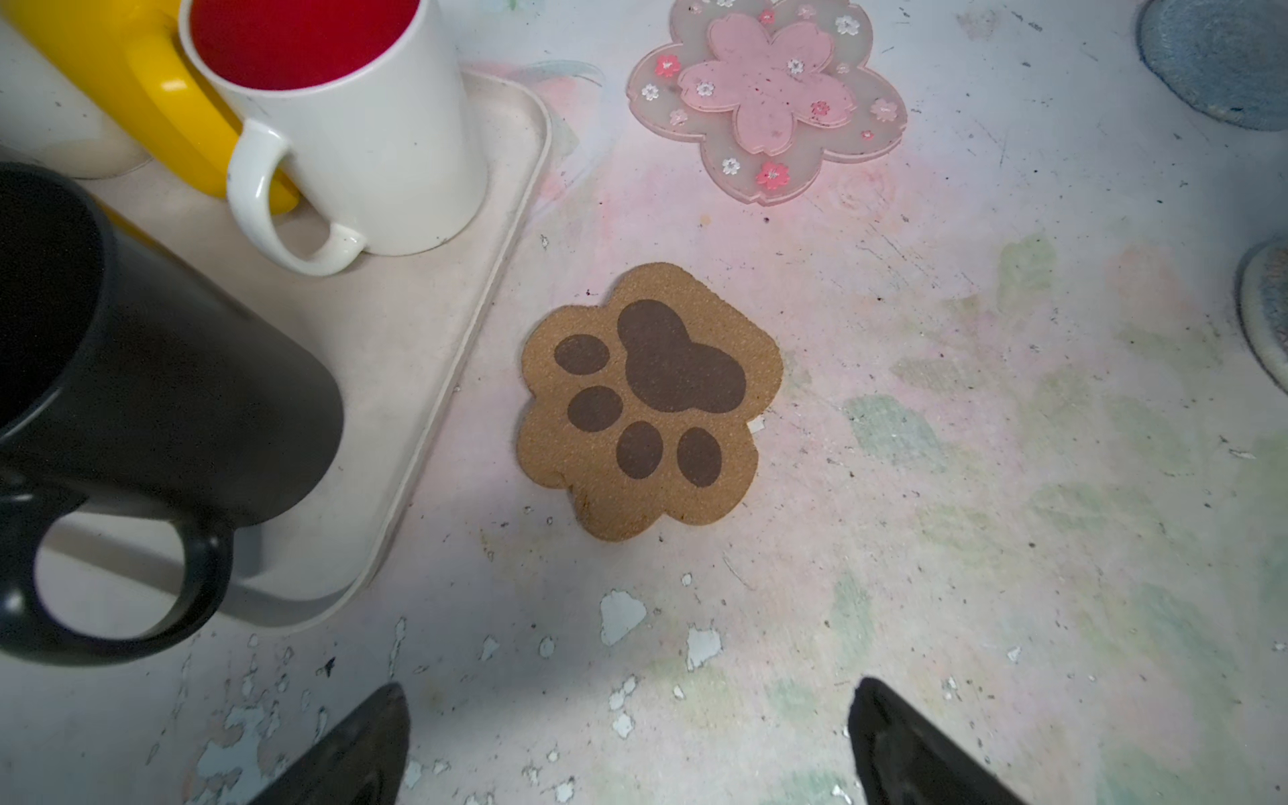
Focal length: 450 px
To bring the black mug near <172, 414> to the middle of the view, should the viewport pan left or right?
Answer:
left
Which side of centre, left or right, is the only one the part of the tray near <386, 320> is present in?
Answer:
left
